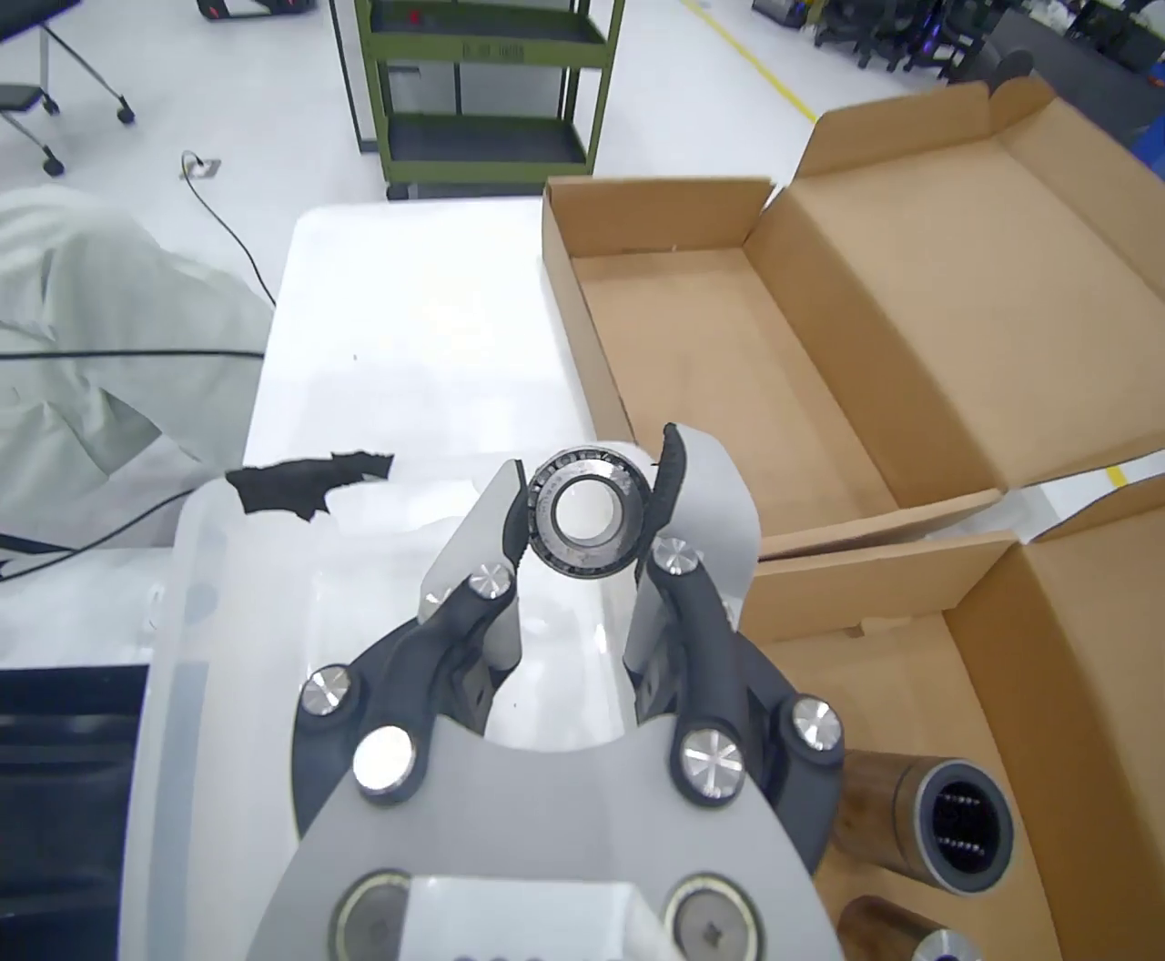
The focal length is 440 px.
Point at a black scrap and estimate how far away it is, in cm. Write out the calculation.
Location: (311, 484)
Edges: (240, 499), (387, 477)
Apparent span = √((387 − 240)² + (499 − 477)²) = 149 px
Physical span ≈ 6.1 cm
Depth = focal length × physical span ÷ apparent span = 440 × 6.1 ÷ 149 = 18.0 cm
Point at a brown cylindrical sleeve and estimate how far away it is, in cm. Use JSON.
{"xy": [948, 825], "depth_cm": 16.0}
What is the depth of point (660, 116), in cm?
168.3
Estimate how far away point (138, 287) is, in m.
0.353
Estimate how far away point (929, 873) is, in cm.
13.9
